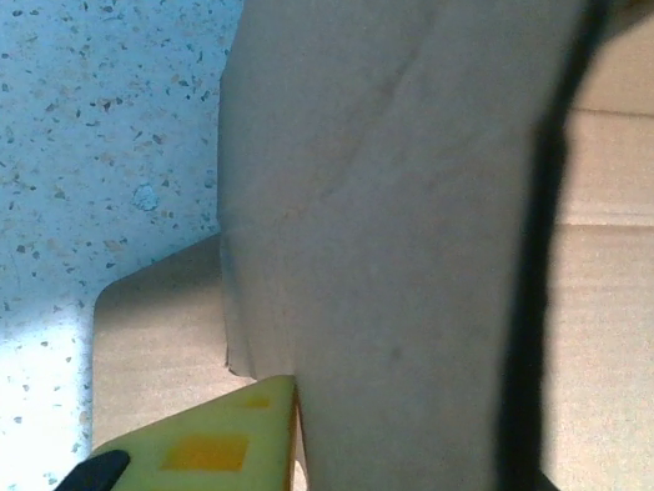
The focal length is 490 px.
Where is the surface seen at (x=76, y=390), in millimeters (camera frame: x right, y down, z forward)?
(-78, 45, 149)

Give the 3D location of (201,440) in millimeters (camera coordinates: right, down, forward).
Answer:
(-18, 28, 70)

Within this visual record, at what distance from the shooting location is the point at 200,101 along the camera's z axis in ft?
0.530

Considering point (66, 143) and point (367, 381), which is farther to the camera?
point (66, 143)

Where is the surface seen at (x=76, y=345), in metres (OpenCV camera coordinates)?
(-0.078, 0.031, 0.149)

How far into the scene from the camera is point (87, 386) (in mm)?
150

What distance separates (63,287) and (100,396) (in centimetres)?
3.6

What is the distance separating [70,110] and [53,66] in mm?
15

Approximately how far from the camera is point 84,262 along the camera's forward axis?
15.0 centimetres

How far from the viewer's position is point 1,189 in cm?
14.1

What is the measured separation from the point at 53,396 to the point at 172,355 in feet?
0.123

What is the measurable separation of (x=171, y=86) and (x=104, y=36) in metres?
0.026

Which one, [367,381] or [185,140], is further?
[185,140]

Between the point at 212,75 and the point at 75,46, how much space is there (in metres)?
0.044

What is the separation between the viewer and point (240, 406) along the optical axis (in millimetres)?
77

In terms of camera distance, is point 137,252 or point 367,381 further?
point 137,252

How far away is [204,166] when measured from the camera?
0.162m

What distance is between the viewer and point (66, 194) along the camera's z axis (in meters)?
0.148

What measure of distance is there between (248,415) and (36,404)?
107 millimetres

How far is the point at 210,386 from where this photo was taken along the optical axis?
6.32 inches

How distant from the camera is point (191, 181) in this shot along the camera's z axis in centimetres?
16.1
